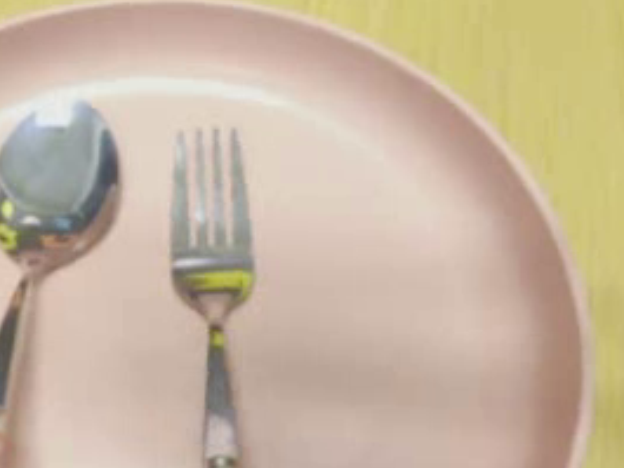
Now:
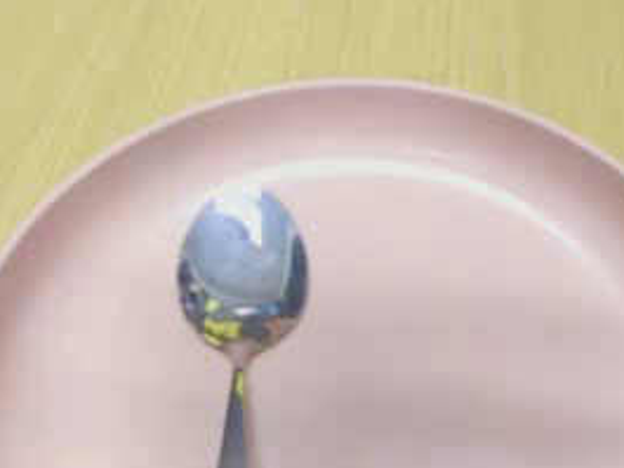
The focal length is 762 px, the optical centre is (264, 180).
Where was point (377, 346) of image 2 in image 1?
[181, 271]
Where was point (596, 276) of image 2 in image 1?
[423, 215]
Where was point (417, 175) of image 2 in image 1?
[244, 100]
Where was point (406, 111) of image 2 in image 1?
[237, 33]
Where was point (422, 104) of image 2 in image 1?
[254, 27]
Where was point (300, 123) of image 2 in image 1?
[127, 41]
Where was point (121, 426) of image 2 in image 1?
out of view
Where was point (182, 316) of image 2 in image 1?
out of view
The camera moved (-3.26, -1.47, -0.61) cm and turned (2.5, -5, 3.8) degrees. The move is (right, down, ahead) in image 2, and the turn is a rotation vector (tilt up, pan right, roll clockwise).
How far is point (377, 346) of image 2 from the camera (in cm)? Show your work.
In image 1: (181, 271)
Lens distortion: too large to triangulate
Depth ≈ 18.7 cm
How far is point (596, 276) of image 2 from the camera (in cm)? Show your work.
In image 1: (423, 215)
Lens distortion: too large to triangulate
Depth ≈ 19.1 cm
